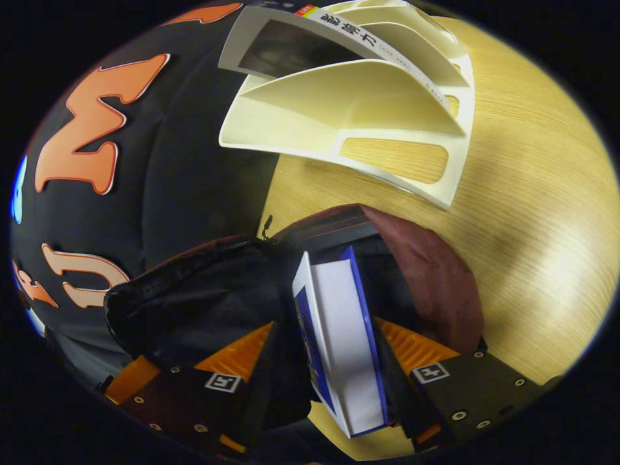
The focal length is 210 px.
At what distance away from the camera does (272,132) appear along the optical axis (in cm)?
24.8

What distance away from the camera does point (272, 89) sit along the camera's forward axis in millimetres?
183

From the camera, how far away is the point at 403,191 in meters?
0.210

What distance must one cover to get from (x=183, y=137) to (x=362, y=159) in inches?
13.58

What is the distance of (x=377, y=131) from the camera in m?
0.238

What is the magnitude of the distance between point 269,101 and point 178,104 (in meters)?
0.227

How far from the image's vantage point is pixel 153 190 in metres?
0.331

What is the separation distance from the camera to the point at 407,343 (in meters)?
0.089

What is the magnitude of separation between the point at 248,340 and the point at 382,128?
293 millimetres

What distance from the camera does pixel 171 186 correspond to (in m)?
0.355

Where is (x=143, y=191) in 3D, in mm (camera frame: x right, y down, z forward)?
(-342, -98, 314)

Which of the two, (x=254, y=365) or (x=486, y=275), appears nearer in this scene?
(x=254, y=365)

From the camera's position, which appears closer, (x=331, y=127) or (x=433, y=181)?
(x=433, y=181)

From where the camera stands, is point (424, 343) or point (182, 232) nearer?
point (424, 343)

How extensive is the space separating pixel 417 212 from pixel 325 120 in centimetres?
19.8

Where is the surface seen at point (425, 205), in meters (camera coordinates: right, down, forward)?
(0.119, -0.033, 0.188)

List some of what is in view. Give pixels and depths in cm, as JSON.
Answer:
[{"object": "blue-and-white book", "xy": [344, 349], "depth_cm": 9.4}]

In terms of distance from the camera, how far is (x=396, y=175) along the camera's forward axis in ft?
0.716
